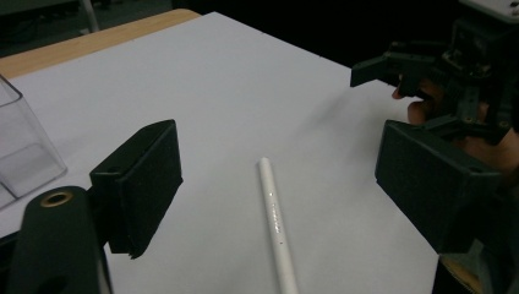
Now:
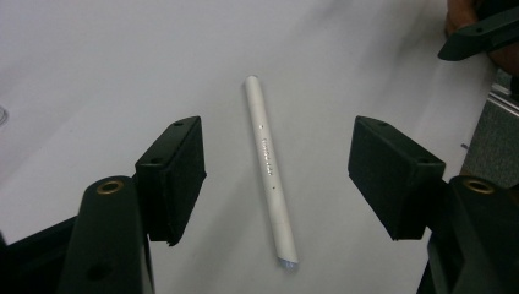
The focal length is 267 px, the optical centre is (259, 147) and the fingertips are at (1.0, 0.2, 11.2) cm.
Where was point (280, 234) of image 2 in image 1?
[286, 285]
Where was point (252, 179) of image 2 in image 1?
[262, 237]
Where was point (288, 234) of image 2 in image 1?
[293, 285]
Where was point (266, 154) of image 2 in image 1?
[275, 216]
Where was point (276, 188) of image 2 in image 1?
[283, 243]
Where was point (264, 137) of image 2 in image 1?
[274, 202]
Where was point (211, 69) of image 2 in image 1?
[230, 151]
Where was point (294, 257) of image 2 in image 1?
out of view
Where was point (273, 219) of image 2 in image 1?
[280, 271]
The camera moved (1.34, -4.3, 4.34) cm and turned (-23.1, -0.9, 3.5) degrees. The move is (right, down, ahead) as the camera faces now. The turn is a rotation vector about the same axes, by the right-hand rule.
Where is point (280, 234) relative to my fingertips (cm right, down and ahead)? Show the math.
In image 1: (286, 285)
Lens distortion: small
With the camera's turn undone = (286, 285) rotated by (23.1, 0.9, -3.5) degrees = (292, 165)
Shift in y = 165 − 234 = -69 px
Pixels from centre = 165 − 147 = 18 px
Depth = (focal length × move down − pixels from centre × move ahead) / shift = (267 × (-4.3) − 18 × 4.34) / (-69) = (-1148.1 − 78.12) / (-69) = -1226.22 / (-69) = 17.8 cm
Right of the camera = (x − centre x) × depth / focal length = (280 − 259) × 17.8 / 267 = 1.4 cm
Down from the camera = (y − centre y) × depth / focal length = (234 − 147) × 17.8 / 267 = 5.8 cm
Offset = (right, down, depth) − fingertips = (1.4, 5.8, 17.8) − (1.0, 0.2, 11.2) = (0.4, 5.6, 6.6) cm
Between the fingers? no
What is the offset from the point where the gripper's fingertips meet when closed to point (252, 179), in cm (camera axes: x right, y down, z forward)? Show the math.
In image 1: (262, 237)
Lens distortion: small
With the camera's turn undone = (262, 237) rotated by (23.1, 0.9, -3.5) degrees = (268, 126)
Shift in y = 126 − 179 = -53 px
Pixels from centre = 126 − 147 = -21 px
Depth = (focal length × move down − pixels from centre × move ahead) / shift = (267 × (-4.3) − (-21) × 4.34) / (-53) = (-1148.1 − (-91.14)) / (-53) = -1056.96 / (-53) = 19.9 cm
Right of the camera = (x − centre x) × depth / focal length = (252 − 259) × 19.9 / 267 = -0.5 cm
Down from the camera = (y − centre y) × depth / focal length = (179 − 147) × 19.9 / 267 = 2.4 cm
Offset = (right, down, depth) − fingertips = (-0.5, 2.4, 19.9) − (1.0, 0.2, 11.2) = (-1.5, 2.2, 8.7) cm
Between the fingers? no
